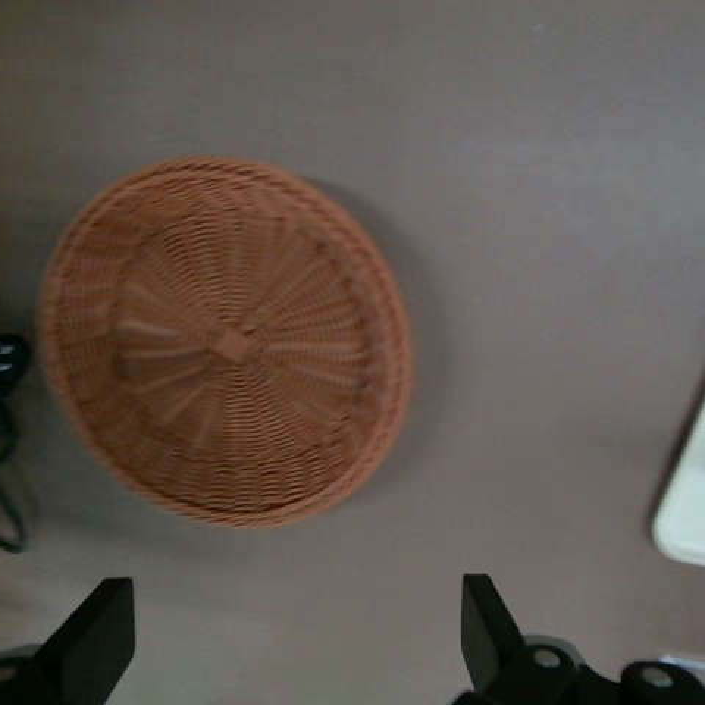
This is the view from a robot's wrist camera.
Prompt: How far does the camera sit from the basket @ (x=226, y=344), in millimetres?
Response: Estimated at 460 millimetres.

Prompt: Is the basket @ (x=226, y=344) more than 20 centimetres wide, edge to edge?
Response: Yes.

